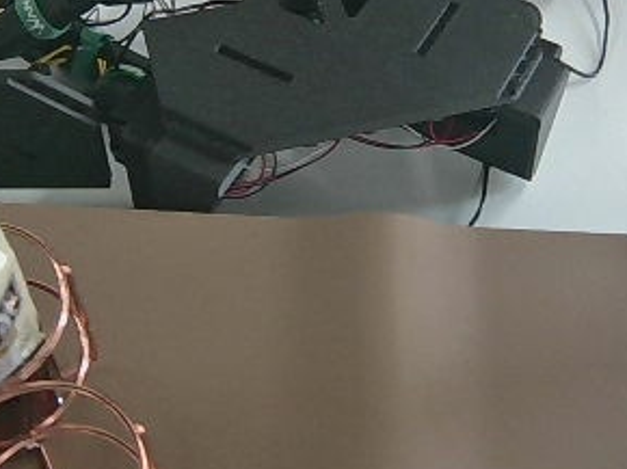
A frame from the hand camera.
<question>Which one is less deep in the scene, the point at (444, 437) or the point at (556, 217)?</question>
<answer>The point at (444, 437).</answer>
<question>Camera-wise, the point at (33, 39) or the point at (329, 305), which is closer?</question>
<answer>The point at (329, 305).</answer>
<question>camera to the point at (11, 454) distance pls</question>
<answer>17.7 inches.</answer>
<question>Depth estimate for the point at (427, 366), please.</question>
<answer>19.0 inches.</answer>
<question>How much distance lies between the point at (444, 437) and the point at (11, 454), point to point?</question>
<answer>7.6 inches.</answer>
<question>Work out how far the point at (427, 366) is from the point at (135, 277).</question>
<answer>5.8 inches.</answer>
